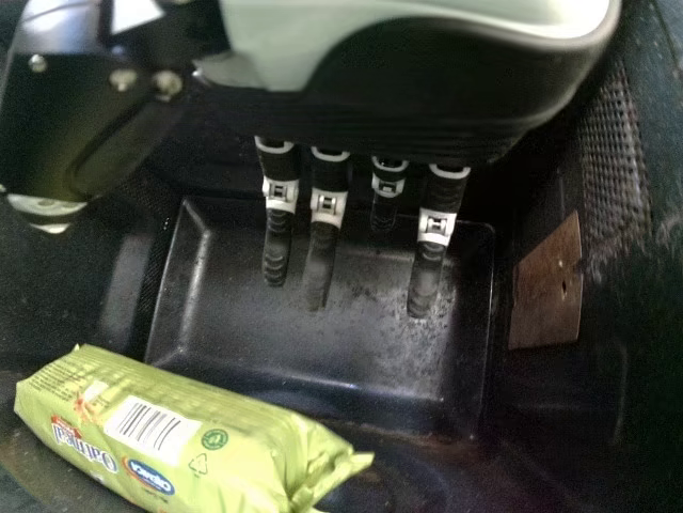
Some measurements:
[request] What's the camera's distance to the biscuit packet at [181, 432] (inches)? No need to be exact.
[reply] 4 in
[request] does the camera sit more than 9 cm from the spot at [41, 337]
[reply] Yes
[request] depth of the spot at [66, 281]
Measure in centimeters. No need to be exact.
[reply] 24 cm
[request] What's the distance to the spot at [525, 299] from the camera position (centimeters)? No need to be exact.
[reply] 22 cm
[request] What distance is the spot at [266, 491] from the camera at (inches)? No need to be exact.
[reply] 4 in
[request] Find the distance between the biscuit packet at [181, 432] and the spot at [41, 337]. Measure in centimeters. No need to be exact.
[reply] 20 cm
